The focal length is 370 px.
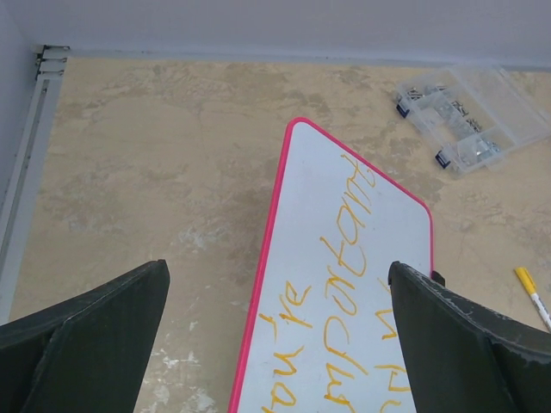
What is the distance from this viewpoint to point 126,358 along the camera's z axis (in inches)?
4.51

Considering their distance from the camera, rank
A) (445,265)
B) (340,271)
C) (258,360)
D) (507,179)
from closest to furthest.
(258,360) → (340,271) → (445,265) → (507,179)

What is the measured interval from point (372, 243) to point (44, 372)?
0.39 meters

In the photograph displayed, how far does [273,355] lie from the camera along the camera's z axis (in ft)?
1.02

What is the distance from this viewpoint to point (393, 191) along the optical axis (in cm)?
48.5

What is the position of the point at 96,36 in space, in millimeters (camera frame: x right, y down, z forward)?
(-310, -296, 659)

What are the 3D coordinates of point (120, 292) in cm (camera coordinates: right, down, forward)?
(-4.6, 2.5, 11.1)

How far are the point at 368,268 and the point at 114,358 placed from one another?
0.34 m

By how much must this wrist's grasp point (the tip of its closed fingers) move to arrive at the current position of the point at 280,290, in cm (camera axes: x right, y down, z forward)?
(0.4, 5.0, 18.4)

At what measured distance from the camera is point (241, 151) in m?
0.59

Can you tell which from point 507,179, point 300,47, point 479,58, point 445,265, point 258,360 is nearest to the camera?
point 258,360

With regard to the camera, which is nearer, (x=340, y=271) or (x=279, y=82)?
(x=340, y=271)

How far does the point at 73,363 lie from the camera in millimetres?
88

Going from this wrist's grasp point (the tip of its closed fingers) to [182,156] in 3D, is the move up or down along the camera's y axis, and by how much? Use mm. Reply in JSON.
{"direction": "up", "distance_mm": 103}

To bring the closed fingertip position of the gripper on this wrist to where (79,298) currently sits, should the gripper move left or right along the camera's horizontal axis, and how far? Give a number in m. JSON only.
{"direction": "left", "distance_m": 0.056}

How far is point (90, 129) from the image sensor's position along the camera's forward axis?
590mm

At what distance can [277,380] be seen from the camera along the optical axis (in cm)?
30.7

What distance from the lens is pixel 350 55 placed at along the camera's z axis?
717mm

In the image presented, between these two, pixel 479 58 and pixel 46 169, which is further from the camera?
pixel 479 58

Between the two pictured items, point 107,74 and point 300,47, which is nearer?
point 107,74

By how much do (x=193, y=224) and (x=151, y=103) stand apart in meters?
0.23

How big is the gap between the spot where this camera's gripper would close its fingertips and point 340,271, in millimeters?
250

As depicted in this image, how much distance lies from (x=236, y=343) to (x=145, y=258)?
0.17m

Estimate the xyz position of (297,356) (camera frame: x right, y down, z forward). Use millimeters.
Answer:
(20, 133, 325)

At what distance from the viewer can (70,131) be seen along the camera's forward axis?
585 millimetres

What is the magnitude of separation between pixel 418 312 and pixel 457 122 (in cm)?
61.5

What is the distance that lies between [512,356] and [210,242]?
47.8 centimetres
